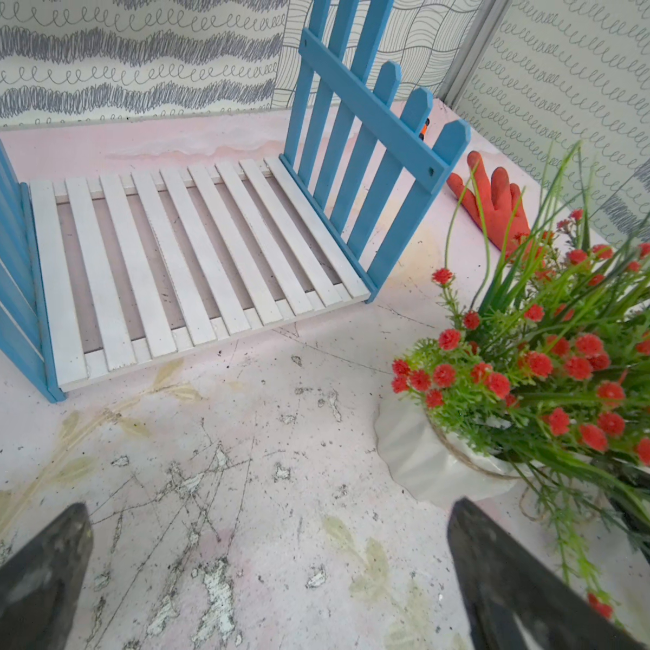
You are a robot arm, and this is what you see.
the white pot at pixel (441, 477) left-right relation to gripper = right
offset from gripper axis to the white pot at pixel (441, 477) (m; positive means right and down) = 0.109, 0.103
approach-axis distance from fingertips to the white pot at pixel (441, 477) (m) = 0.102
